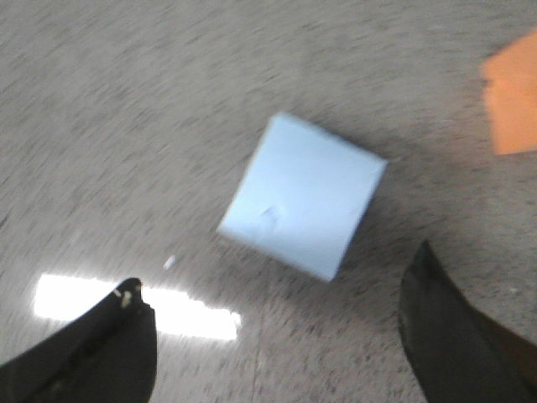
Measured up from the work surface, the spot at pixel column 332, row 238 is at 2.3 inches.
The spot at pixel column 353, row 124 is 0.0 inches above the work surface.
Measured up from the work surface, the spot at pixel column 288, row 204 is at 2.3 inches.
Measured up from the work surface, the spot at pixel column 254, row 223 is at 2.3 inches.
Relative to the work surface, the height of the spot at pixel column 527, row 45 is 1.8 inches.
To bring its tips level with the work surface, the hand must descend 5.4 inches.
